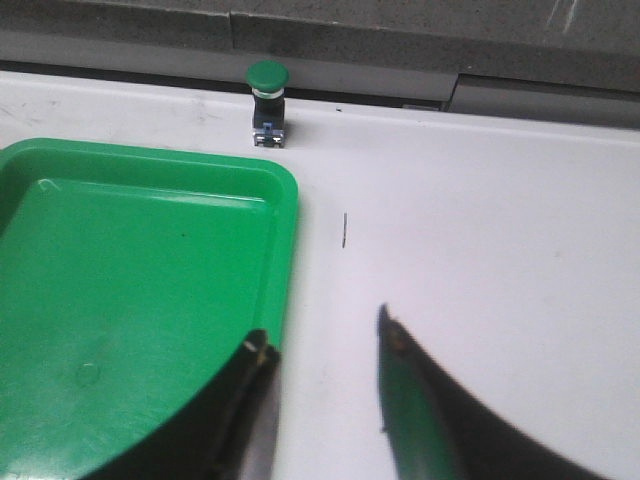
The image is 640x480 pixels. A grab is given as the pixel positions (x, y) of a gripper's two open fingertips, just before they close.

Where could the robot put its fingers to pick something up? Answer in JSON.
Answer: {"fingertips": [[236, 100], [300, 101]]}

